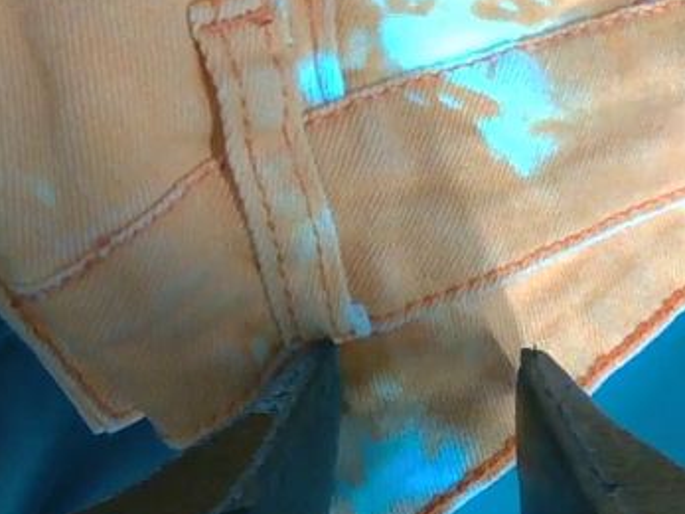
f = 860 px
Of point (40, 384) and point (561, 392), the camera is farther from point (40, 384).
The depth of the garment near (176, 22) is 11.8 cm.
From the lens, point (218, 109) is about 12.3 cm away.
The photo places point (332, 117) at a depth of 13.0 cm.
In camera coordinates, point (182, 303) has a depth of 13.1 cm.
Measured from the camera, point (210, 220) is 12.6 cm away.
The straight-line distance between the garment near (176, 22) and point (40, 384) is 7.5 cm.
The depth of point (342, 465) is 14.5 cm.
